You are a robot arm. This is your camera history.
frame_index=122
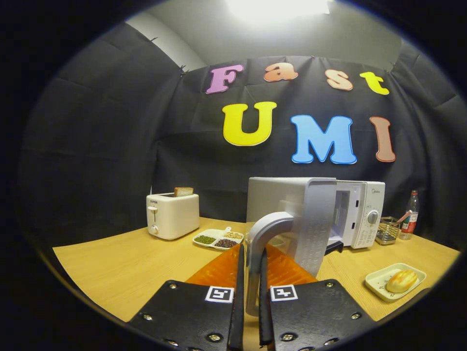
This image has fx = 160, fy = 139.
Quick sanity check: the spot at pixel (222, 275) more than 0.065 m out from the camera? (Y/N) Y
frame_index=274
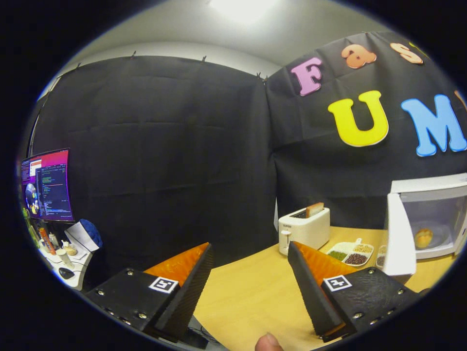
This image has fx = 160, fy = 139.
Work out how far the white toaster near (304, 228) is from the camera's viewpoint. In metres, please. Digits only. 0.412
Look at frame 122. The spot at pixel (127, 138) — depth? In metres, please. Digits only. 0.742
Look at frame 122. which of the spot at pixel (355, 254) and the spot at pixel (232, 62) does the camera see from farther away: spot at pixel (232, 62)
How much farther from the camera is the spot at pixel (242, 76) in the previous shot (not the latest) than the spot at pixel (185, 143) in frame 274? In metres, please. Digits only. 0.145
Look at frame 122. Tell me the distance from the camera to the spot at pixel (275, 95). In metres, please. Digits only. 0.811
